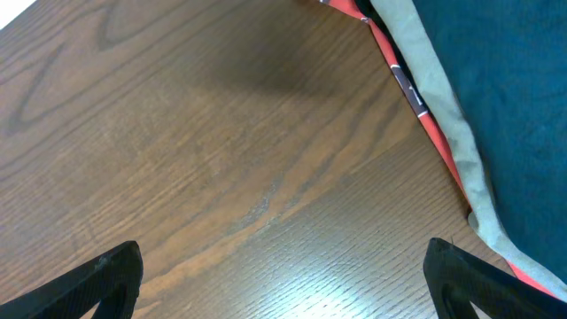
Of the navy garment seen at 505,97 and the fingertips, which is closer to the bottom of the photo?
the fingertips
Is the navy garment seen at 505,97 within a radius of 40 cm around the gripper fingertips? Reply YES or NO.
YES
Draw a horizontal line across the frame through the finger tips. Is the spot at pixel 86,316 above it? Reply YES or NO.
NO
